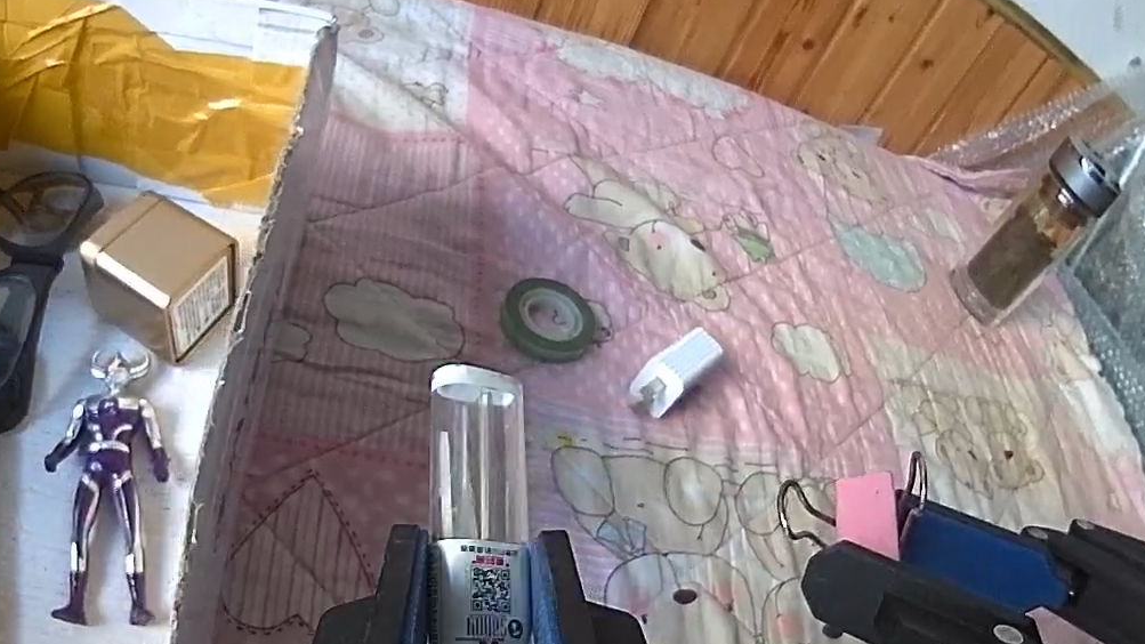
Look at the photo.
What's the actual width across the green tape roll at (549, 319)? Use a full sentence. The physical width of the green tape roll at (549, 319) comes out to 2 in.
